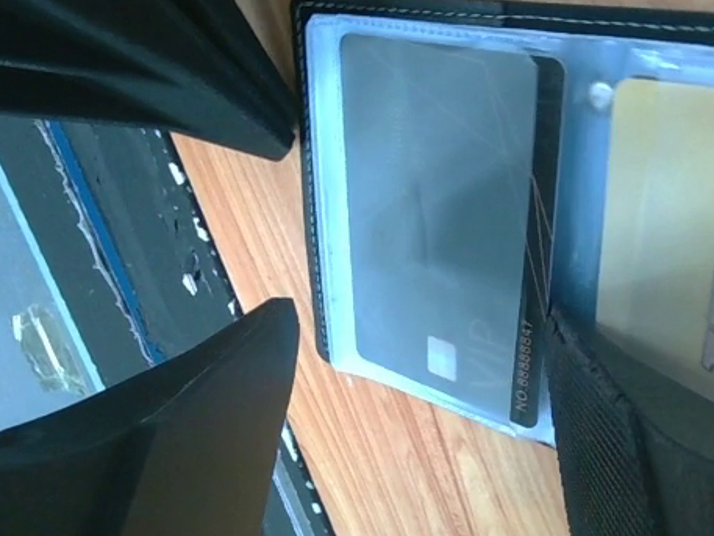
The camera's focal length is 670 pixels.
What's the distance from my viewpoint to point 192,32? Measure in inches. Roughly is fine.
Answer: About 5 inches.
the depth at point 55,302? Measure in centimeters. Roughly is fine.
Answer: Close to 32 centimeters.
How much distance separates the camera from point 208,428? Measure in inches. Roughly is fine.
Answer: Around 4 inches.
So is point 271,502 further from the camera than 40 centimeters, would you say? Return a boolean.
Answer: False
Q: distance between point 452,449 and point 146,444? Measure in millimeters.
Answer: I'd say 126 millimeters.
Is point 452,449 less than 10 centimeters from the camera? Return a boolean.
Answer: False
